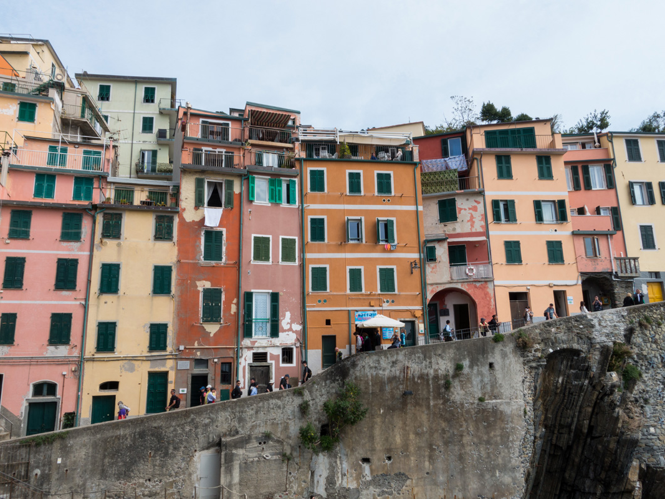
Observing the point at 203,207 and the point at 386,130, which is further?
the point at 386,130

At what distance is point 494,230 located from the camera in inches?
1175

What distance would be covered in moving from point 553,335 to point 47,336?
24313mm

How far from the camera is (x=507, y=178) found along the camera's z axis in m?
30.8

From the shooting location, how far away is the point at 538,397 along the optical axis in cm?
2273

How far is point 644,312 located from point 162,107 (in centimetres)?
3893

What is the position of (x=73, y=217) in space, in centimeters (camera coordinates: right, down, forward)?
(-1319, -164, 2399)

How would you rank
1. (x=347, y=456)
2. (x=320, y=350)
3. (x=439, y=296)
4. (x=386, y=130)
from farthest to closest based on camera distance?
(x=386, y=130)
(x=439, y=296)
(x=320, y=350)
(x=347, y=456)

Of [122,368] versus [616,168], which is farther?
[616,168]

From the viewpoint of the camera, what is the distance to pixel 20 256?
22915 mm

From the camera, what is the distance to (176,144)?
31.0 metres

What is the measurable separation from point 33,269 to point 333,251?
1534cm

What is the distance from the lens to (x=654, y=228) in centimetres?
3191

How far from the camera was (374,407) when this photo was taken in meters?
20.9

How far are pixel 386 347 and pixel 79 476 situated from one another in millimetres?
15435

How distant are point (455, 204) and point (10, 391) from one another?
85.3 ft

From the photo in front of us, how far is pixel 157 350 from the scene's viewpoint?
23.6 m

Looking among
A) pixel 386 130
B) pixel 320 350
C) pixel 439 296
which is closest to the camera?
pixel 320 350

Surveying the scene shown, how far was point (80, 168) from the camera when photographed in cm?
2606

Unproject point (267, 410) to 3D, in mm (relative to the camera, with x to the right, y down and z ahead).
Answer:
(-2716, 6741, 19808)

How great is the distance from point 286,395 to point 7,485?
1038 cm

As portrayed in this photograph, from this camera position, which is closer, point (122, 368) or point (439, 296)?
point (122, 368)

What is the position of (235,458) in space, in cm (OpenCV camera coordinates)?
(-391, 837, 1898)
